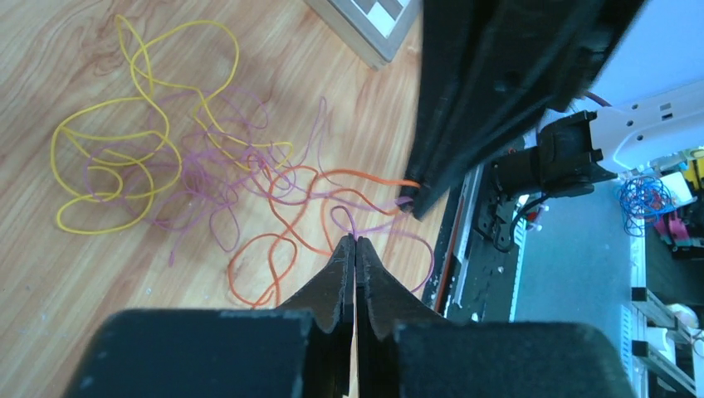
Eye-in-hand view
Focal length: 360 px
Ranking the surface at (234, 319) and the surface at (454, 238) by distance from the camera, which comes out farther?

the surface at (454, 238)

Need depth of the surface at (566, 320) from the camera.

0.565 m

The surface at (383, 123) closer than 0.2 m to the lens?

no

